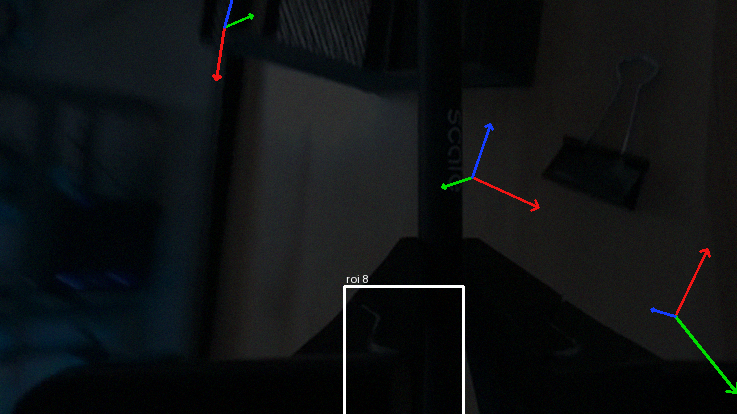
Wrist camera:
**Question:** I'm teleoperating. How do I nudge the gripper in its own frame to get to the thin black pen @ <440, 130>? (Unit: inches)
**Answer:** Travel 0.2 in to the left, 1.3 in up and 0.2 in back.

